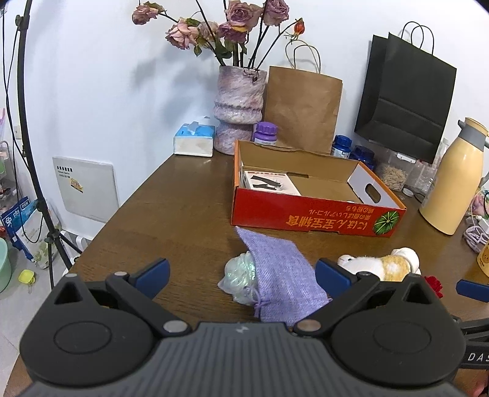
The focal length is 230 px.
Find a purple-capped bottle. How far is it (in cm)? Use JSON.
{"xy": [265, 132], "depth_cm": 55.0}
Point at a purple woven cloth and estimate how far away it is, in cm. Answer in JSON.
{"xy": [289, 291], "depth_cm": 21.9}
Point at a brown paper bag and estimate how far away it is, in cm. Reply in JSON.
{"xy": [303, 101], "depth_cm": 54.1}
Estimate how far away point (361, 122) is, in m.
0.572
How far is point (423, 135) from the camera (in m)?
0.478
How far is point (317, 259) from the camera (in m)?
0.319
